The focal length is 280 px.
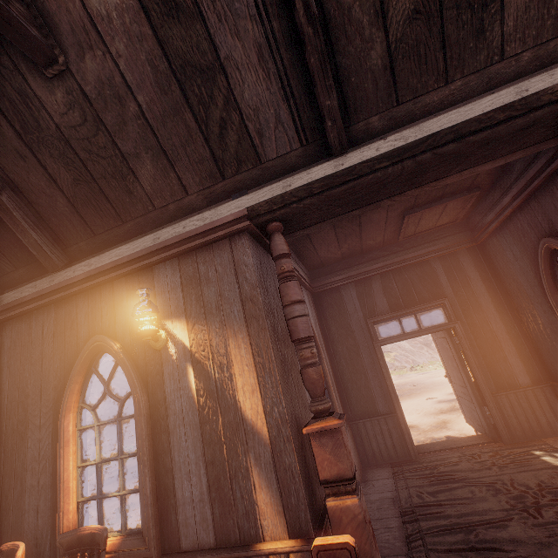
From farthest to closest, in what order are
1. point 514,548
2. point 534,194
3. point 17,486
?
point 534,194
point 17,486
point 514,548

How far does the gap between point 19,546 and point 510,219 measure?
7.68 metres

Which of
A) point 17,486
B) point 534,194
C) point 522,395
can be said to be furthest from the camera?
point 522,395

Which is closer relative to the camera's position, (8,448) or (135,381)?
(135,381)

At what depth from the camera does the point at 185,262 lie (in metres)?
3.31

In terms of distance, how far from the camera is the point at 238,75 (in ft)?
9.25

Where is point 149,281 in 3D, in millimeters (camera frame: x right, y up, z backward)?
(-1582, -27, -3408)

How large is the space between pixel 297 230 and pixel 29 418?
13.4 ft

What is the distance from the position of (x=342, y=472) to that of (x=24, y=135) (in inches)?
189

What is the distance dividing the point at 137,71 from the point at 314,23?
180 centimetres

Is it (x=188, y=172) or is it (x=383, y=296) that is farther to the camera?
(x=383, y=296)

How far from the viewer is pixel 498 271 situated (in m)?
5.69

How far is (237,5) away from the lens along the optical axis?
2.56 metres

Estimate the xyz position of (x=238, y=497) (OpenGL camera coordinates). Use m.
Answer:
(-0.37, -1.98, -2.53)

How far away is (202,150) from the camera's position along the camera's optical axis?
125 inches

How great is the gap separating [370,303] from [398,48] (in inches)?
188

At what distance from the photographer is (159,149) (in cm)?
320

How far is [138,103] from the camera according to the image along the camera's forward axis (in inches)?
117

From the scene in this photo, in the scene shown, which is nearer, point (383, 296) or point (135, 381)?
point (135, 381)

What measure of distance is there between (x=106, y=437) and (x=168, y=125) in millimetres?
27285

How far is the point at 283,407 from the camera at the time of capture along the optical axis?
260 cm

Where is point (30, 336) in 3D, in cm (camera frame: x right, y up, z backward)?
(-338, -78, -379)

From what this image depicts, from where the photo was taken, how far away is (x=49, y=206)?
3.59m
